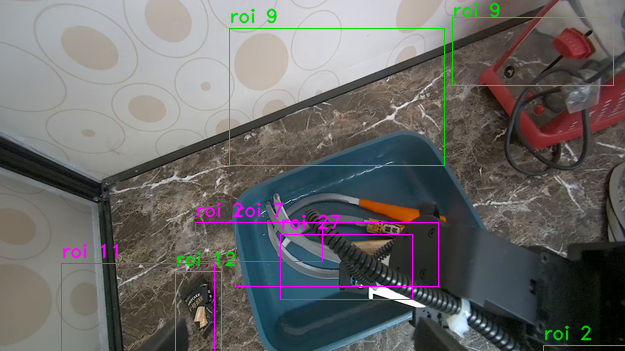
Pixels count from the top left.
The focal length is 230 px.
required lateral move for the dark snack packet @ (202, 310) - left
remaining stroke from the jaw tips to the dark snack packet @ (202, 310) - 0.196 meters
